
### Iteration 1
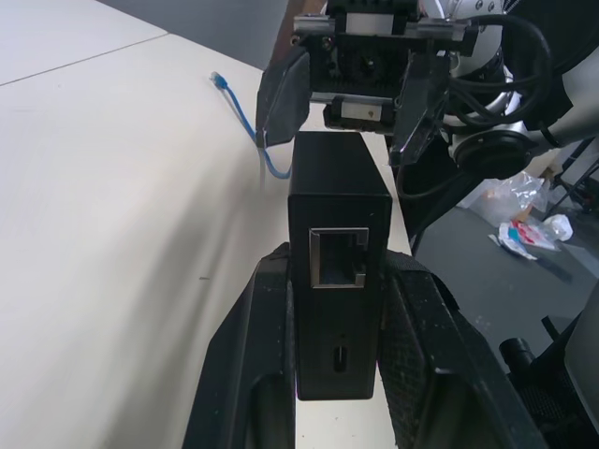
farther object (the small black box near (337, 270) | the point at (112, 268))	the point at (112, 268)
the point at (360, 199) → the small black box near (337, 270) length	16 millimetres
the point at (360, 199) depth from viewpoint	75 millimetres
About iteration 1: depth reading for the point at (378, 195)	75 millimetres

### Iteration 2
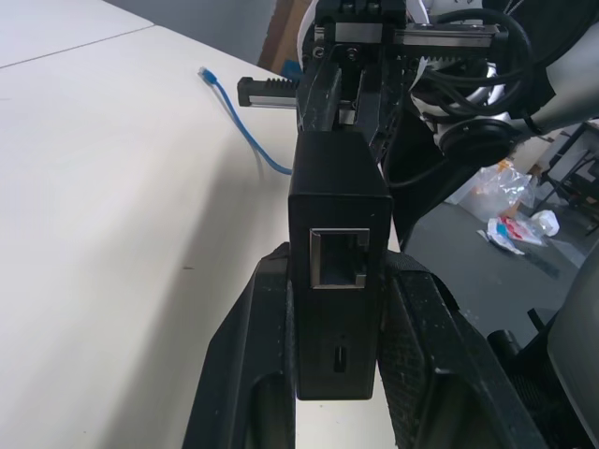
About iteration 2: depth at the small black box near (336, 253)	76 millimetres
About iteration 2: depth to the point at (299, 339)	83 millimetres
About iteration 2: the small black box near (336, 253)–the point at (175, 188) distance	231 millimetres
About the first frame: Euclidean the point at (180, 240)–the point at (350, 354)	183 millimetres
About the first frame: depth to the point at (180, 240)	244 millimetres
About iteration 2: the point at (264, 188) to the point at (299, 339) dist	253 millimetres
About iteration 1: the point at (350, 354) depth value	86 millimetres
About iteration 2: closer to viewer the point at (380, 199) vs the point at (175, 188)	the point at (380, 199)
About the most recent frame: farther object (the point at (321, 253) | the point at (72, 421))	the point at (72, 421)
